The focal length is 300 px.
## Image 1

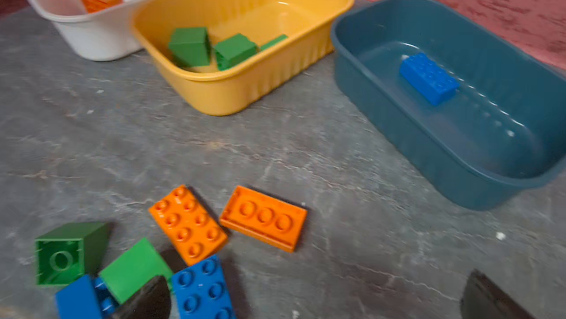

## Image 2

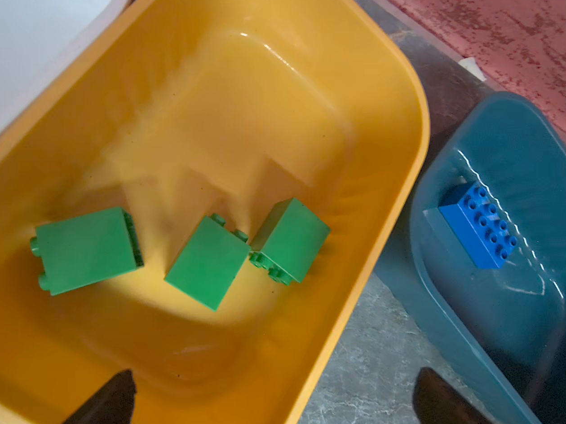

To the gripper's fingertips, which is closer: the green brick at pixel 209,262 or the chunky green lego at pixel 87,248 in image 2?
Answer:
the green brick
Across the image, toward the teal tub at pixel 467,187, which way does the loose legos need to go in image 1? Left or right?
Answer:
right
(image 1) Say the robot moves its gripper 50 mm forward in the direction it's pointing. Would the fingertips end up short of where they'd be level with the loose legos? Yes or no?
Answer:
yes
